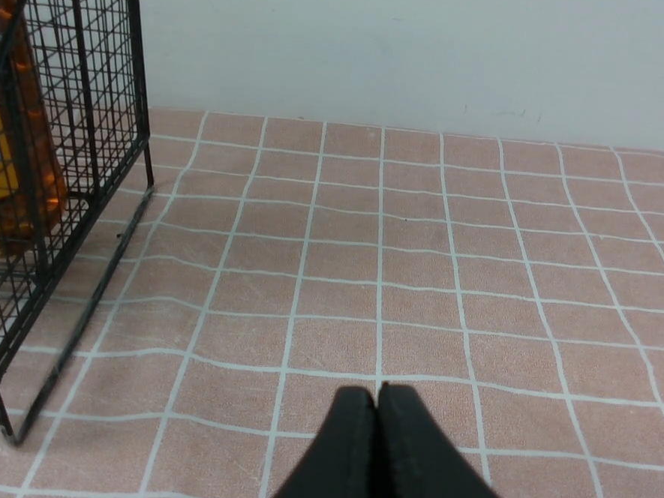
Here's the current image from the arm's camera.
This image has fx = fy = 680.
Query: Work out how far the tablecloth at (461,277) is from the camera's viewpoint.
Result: 0.423 m
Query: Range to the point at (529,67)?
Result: 0.564 m
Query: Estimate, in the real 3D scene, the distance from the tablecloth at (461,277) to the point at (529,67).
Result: 0.236 m
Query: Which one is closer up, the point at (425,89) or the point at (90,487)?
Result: The point at (90,487)
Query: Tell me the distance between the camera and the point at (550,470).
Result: 0.310 m
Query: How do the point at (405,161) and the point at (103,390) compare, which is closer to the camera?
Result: The point at (103,390)
